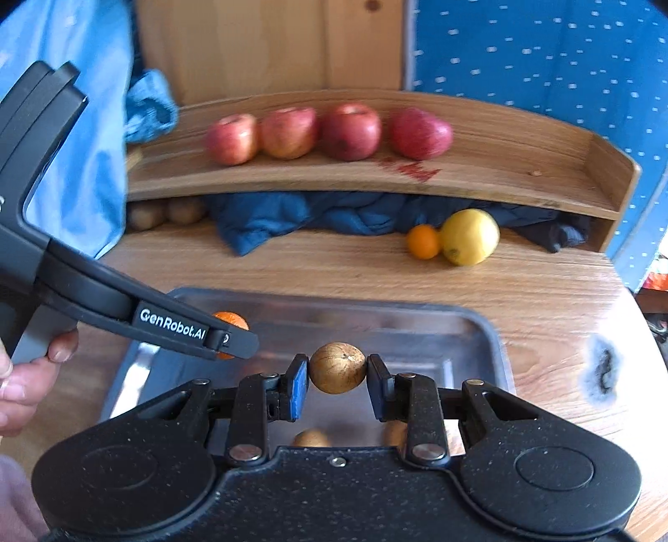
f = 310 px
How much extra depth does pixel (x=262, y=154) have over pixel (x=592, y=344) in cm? 11.9 cm
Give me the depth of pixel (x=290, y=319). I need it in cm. 25.7 cm
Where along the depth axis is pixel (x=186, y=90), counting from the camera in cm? 33.1 cm
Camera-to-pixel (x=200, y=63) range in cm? 30.6 cm
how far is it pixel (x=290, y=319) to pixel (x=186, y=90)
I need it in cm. 35.4 cm
